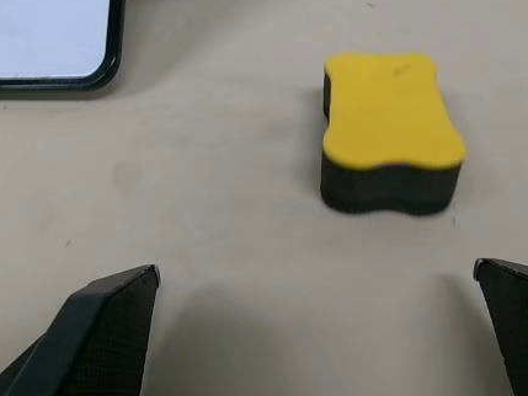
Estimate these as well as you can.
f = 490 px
the yellow eraser depth value	12.1 cm
the yellow eraser span across	3.3 cm
